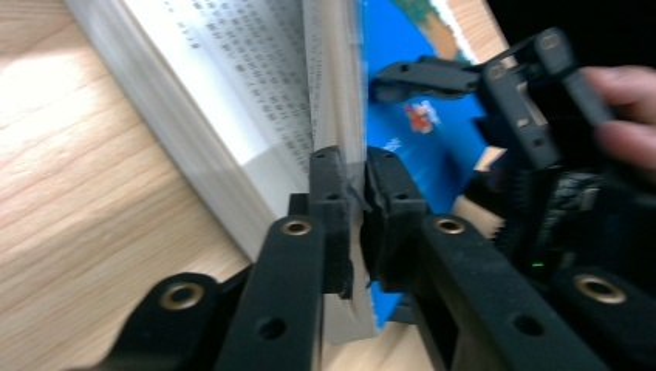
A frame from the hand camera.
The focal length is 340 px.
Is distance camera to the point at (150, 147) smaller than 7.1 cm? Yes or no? no
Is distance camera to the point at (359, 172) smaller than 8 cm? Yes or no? no
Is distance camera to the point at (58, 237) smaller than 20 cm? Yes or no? yes
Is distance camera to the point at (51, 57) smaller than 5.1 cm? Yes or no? no
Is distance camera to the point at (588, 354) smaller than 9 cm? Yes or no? yes
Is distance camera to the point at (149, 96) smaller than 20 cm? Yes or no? yes
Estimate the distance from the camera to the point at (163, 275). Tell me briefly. Roughly 12.5 cm from the viewpoint.
